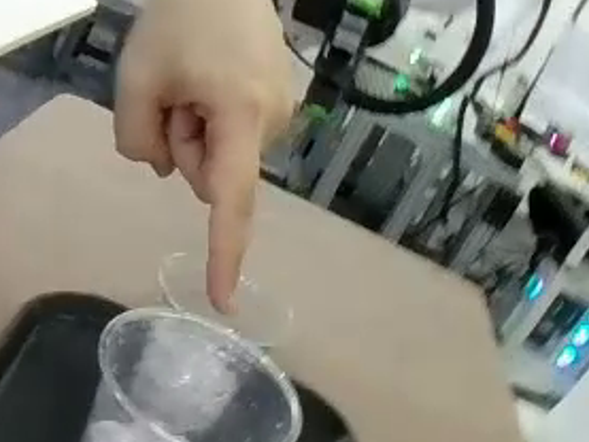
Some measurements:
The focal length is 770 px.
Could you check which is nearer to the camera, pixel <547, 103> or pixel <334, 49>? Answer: pixel <334, 49>
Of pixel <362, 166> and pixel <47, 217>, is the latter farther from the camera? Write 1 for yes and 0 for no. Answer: 0
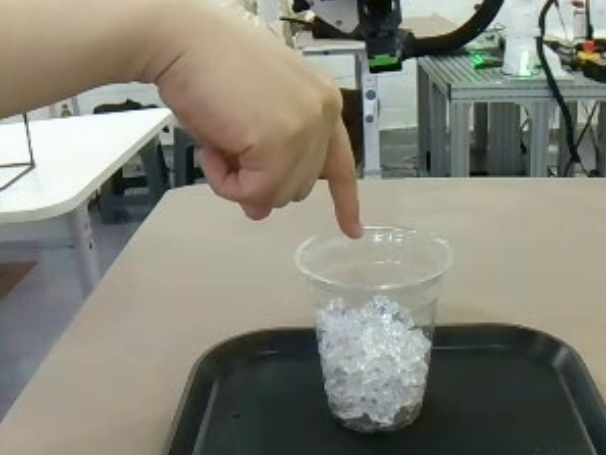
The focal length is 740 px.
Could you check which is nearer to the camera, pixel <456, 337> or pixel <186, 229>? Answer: pixel <456, 337>
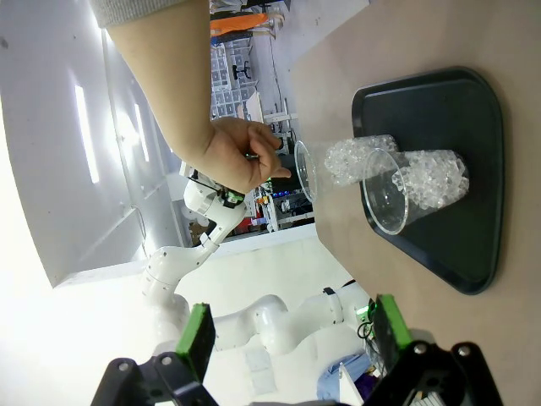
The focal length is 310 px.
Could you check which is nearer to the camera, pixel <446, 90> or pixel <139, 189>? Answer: pixel <446, 90>
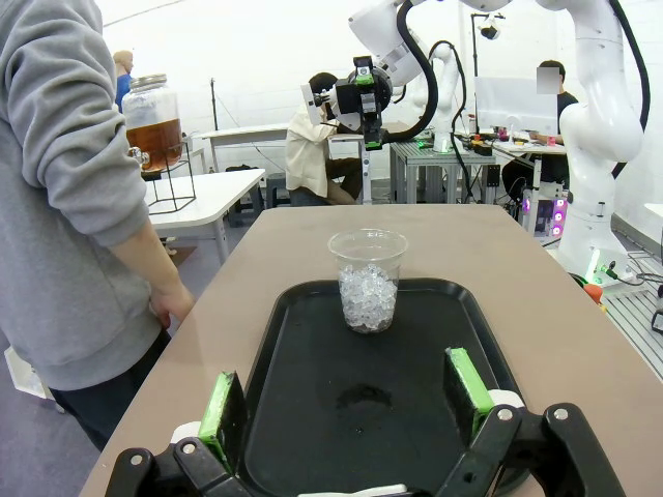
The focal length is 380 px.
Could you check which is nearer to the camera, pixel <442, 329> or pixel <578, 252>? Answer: pixel <442, 329>
